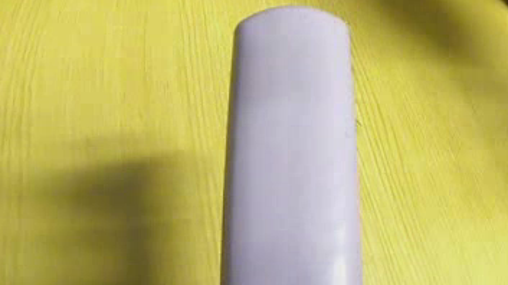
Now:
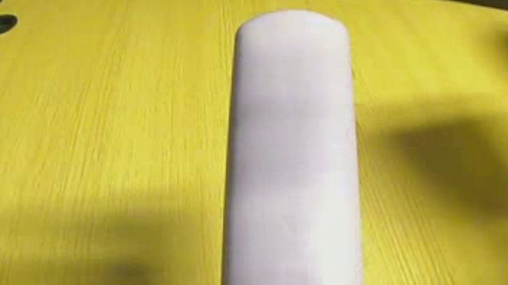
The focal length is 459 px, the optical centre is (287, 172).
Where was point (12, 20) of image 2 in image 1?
out of view
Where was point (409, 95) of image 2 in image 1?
out of view
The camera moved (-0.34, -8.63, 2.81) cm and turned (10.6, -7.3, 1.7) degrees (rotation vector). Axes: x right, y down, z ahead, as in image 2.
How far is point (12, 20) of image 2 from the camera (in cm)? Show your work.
Match in image 1: out of view, so can't triangulate
Estimated depth ≈ 48.3 cm
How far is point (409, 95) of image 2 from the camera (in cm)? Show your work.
Match in image 1: out of view, so can't triangulate
Estimated depth ≈ 48.3 cm
